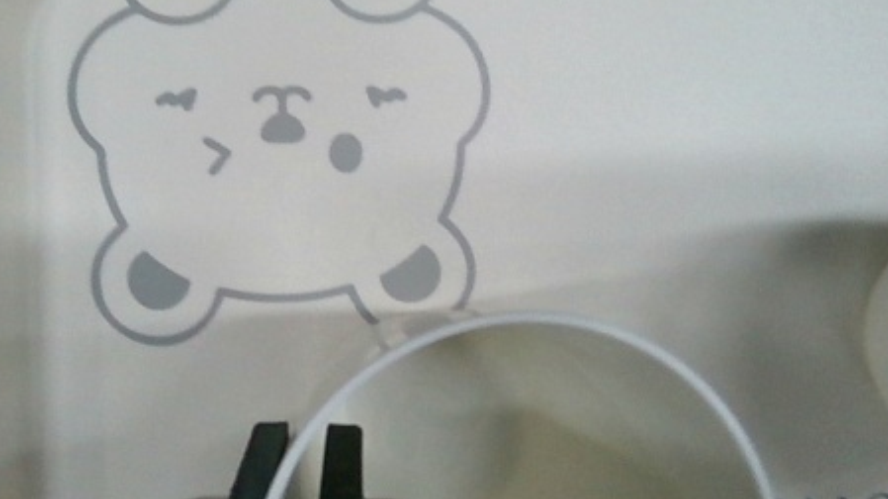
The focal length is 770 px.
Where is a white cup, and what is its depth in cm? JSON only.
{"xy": [552, 426], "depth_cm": 18.3}
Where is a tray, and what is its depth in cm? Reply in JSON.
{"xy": [671, 123], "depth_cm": 19.5}
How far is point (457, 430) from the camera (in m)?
0.189
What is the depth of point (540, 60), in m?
0.194
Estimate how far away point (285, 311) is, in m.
0.189
